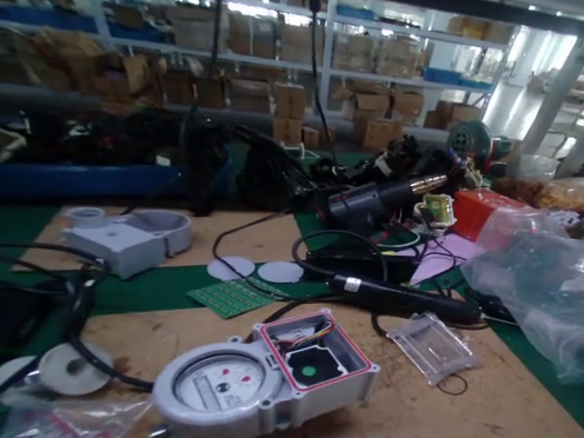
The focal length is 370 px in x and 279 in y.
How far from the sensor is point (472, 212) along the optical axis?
0.69 meters

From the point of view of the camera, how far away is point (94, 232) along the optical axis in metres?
0.56

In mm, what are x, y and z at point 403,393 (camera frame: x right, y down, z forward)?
(108, 227, 312)

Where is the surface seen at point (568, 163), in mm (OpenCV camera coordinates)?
(684, -190, 844)

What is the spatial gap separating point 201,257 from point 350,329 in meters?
0.29

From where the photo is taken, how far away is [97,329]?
1.424ft

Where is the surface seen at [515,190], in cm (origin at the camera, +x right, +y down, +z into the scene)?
(51.3, -9.1, 79.1)

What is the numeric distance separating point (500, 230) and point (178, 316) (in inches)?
18.94

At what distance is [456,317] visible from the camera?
40.7cm

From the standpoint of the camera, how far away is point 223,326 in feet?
1.40

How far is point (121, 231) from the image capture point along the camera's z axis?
56.5cm

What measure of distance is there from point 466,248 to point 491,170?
0.57 meters

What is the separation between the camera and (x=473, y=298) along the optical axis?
1.577 ft

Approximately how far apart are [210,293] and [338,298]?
0.560 ft

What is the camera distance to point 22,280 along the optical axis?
49.8cm

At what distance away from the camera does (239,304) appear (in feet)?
1.52
